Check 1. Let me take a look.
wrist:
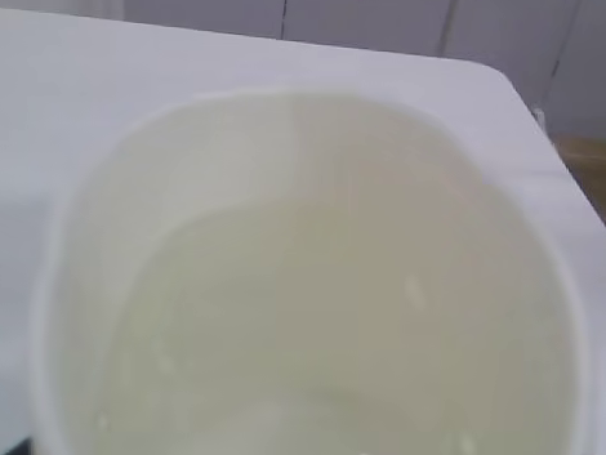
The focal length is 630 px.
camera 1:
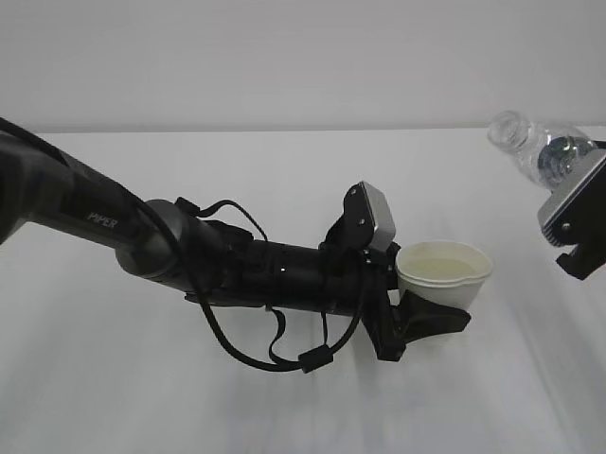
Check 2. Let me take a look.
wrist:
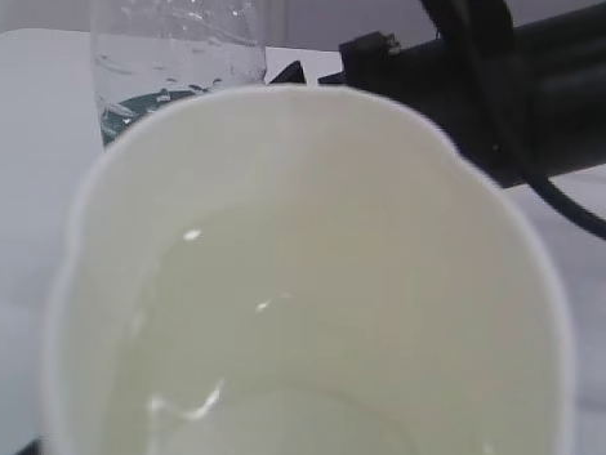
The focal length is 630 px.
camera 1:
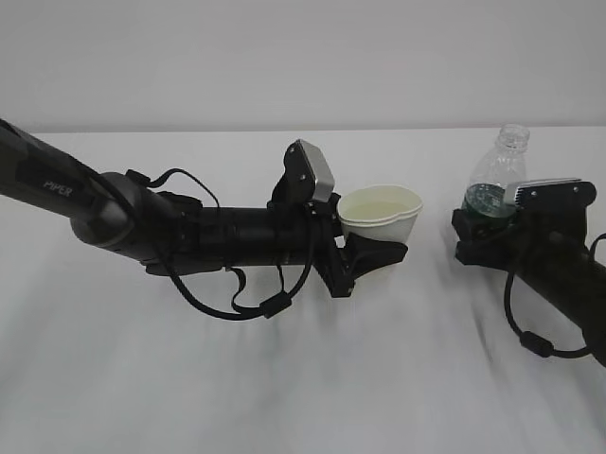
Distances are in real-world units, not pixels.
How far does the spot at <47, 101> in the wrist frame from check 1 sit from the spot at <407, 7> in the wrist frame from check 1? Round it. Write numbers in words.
one hundred twenty-nine centimetres
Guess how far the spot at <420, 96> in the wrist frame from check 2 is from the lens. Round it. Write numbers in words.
twenty-one centimetres
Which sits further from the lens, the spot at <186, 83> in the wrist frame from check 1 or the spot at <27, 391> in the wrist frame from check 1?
the spot at <186, 83> in the wrist frame from check 1
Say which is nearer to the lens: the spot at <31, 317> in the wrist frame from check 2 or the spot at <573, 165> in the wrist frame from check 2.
the spot at <573, 165> in the wrist frame from check 2
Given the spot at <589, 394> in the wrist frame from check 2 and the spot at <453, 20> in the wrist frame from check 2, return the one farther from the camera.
the spot at <589, 394> in the wrist frame from check 2
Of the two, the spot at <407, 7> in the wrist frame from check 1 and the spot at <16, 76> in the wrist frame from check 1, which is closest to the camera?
the spot at <16, 76> in the wrist frame from check 1
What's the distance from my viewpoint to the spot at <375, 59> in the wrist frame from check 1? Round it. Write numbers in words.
forty-eight centimetres
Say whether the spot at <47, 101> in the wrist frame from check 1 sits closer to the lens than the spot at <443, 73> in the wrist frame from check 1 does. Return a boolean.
true
